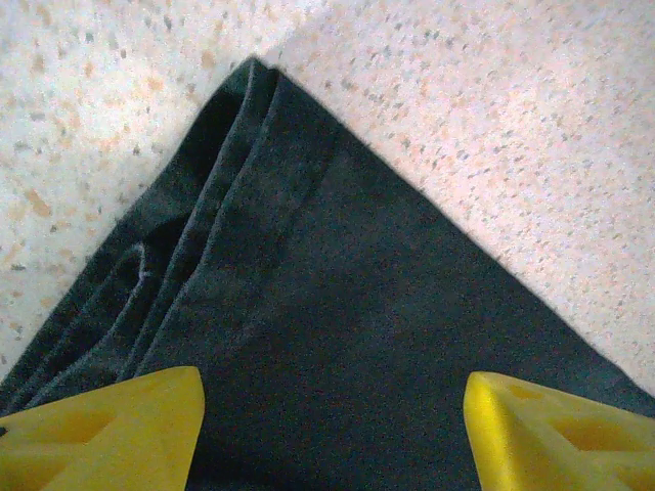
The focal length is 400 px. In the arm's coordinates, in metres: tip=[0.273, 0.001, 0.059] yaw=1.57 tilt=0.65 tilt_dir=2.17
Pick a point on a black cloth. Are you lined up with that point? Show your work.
Black cloth: at (278, 265)
Spot straight below the gripper: (254, 330)
Offset right in the image ≈ 0.010 m
Offset up in the image ≈ 0.021 m
Image right, in the arm's axes = (cos(yaw), sin(yaw)) = (cos(1.57), sin(1.57)) = (0.001, 1.000)
Image up, in the arm's axes = (-sin(yaw), cos(yaw)) = (-1.000, 0.001)
Move = offset right × image right + offset up × image up = 0.010 × (0.001, 1.000) + 0.021 × (-1.000, 0.001) = (-0.021, 0.010) m
New position = tip + move = (0.273, 0.001) + (-0.021, 0.010) = (0.252, 0.011) m
Length of the move = √((-0.021)² + 0.010²) = 0.023 m
Lined up (within 0.02 m)? 0.023 ≥ 0.02, so no
